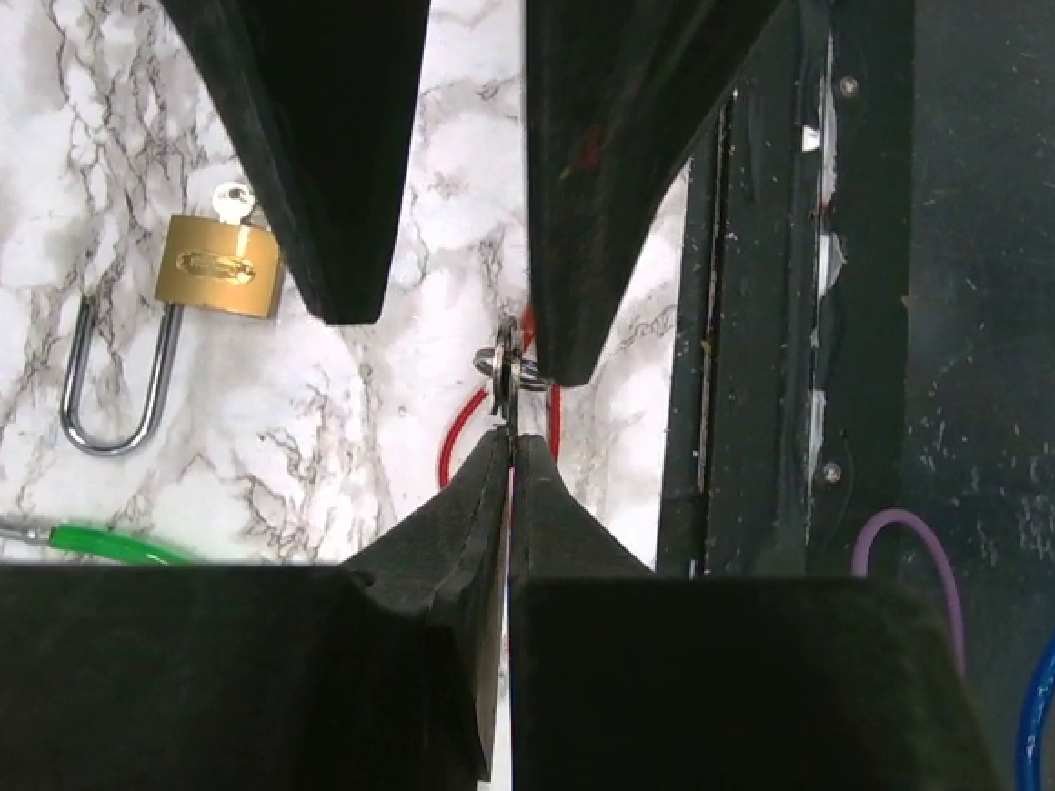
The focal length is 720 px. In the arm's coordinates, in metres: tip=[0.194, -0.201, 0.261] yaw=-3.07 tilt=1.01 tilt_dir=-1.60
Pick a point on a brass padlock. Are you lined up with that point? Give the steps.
Brass padlock: at (222, 262)
Spot straight below the gripper: (466, 452)
Offset right in the image ~ -0.124 m
Offset up in the image ~ 0.096 m
Image right, in the arm's axes = (cos(yaw), sin(yaw)) = (cos(-3.07), sin(-3.07)) = (-0.997, -0.072)
Image up, in the arm's axes = (-sin(yaw), cos(yaw)) = (0.072, -0.997)
Move = offset right * image right + offset up * image up = -0.124 * (-0.997, -0.072) + 0.096 * (0.072, -0.997) = (0.131, -0.087) m
Goal = tip + move = (0.194, -0.201) + (0.131, -0.087) = (0.325, -0.288) m
Length of the move = sqrt(0.131**2 + (-0.087)**2) = 0.157 m
Lined up (within 0.02 m)? 0.157 >= 0.02, so no
